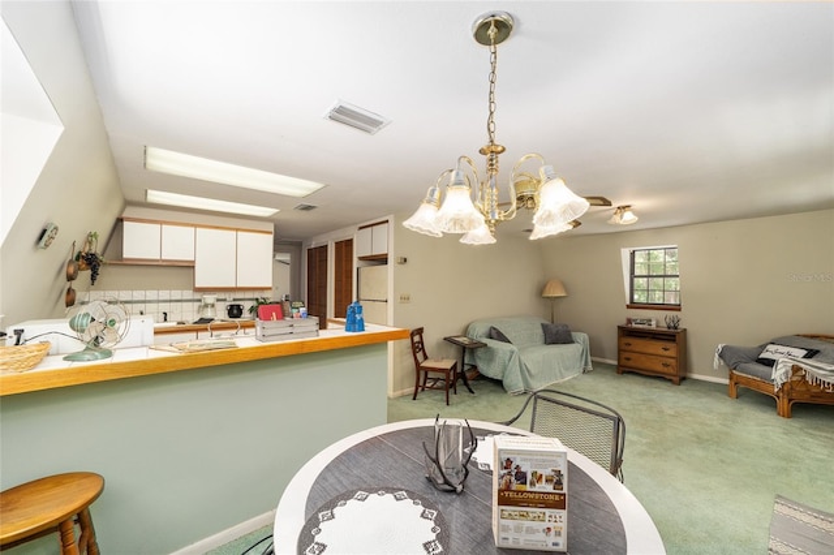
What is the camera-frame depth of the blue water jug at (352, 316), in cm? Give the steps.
Edges: (355, 301), (352, 332)
Real span parallel to the image plane ≈ 24.0 cm
Span in pixels = sqrt((355 - 352)^2 + (332 - 301)^2) = 31 px
Focal length ≈ 330 px
Distance = focal length * real span / span in pixels = 330 * 24.0 / 31 = 255.5 cm
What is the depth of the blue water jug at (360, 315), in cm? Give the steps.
Edges: (359, 301), (360, 331)
Real span parallel to the image plane ≈ 23.4 cm
Span in pixels = sqrt((360 - 359)^2 + (331 - 301)^2) = 30 px
Distance = focal length * real span / span in pixels = 330 * 23.4 / 30 = 257.4 cm
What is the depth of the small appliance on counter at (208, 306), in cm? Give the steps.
Edges: (211, 295), (209, 321)
Real span parallel to the image plane ≈ 36.2 cm
Span in pixels = sqrt((211 - 209)^2 + (321 - 295)^2) = 26 px
Distance = focal length * real span / span in pixels = 330 * 36.2 / 26 = 459.5 cm
